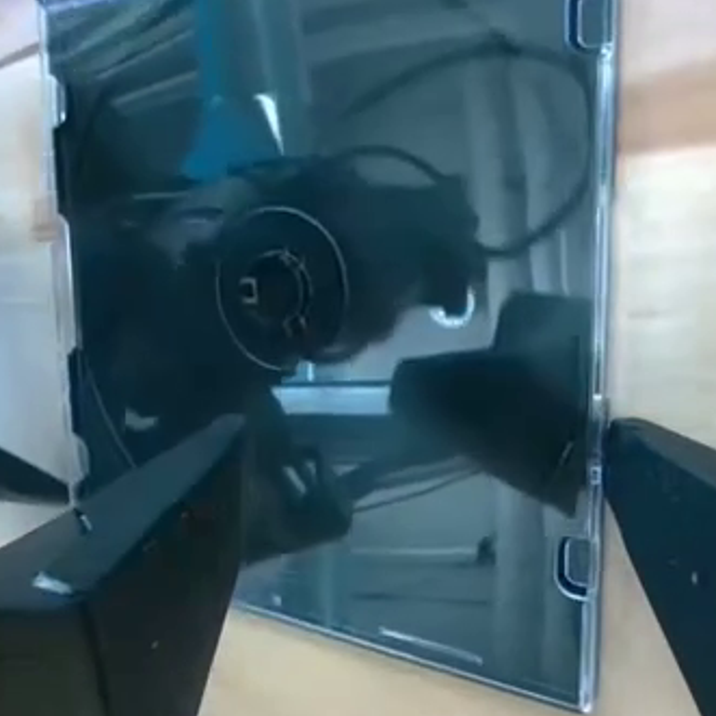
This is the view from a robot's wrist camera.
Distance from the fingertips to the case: 64 mm.
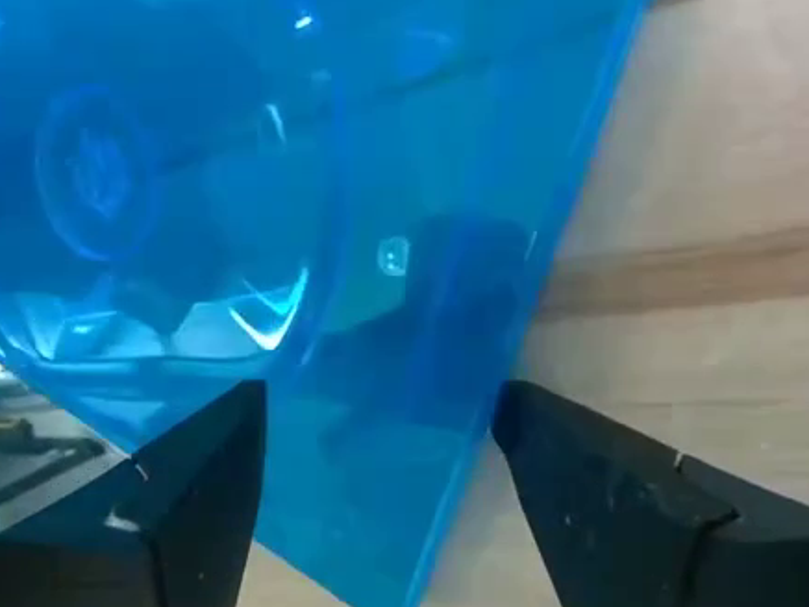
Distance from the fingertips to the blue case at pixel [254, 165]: 55 mm.
